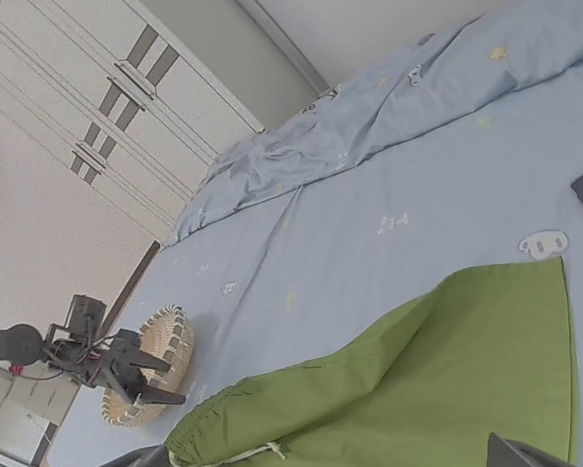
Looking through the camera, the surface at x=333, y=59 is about 1.65 metres away.
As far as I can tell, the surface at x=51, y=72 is 1.57 metres from the camera.
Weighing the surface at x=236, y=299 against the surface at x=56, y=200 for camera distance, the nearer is the surface at x=236, y=299.
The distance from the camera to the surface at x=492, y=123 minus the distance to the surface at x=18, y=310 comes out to -1.77 metres.
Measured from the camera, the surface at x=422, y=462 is 0.23 metres away.
